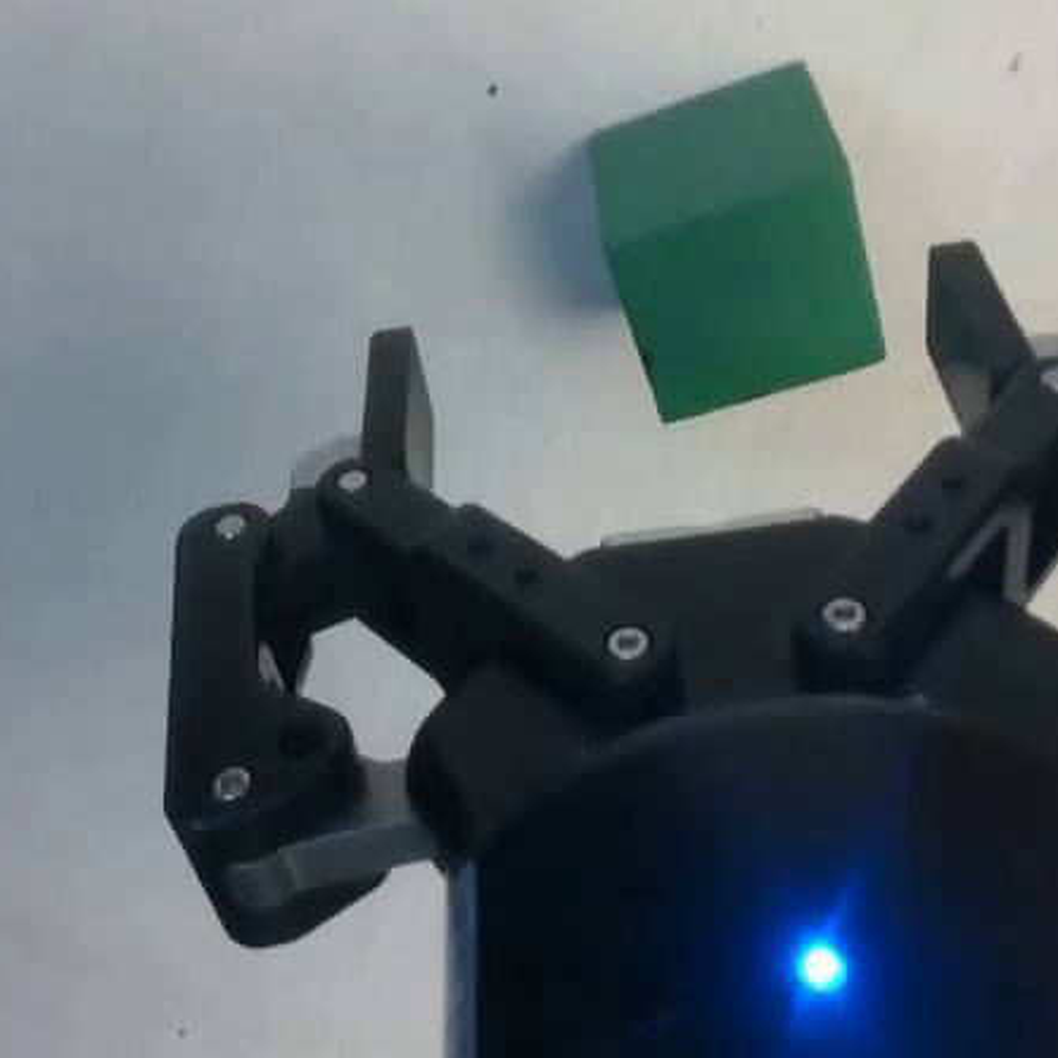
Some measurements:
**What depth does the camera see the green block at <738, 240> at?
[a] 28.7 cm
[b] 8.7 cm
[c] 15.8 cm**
[a] 28.7 cm

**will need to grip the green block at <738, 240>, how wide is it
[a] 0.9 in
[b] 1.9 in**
[b] 1.9 in

